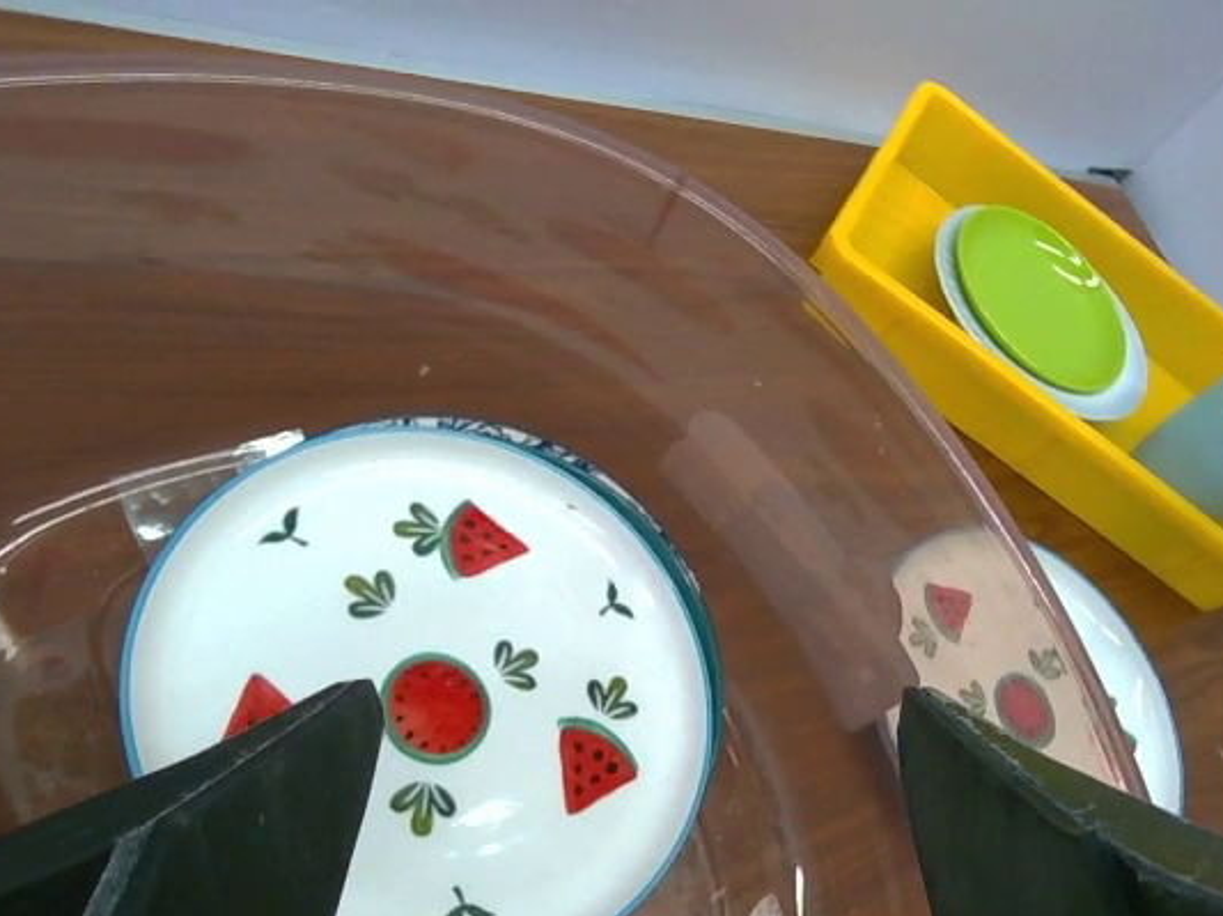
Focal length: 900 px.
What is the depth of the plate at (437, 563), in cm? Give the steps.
Real span ≈ 20.4 cm
Edges: (227, 485), (638, 901)
Span in pixels = √((638 - 227)² + (901 - 485)²) = 585 px
Distance from the camera = focal length × real span / span in pixels = 900 × 20.4 / 585 = 31.4 cm
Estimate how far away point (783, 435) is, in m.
0.348
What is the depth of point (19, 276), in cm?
36.0
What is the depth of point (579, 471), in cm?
39.6
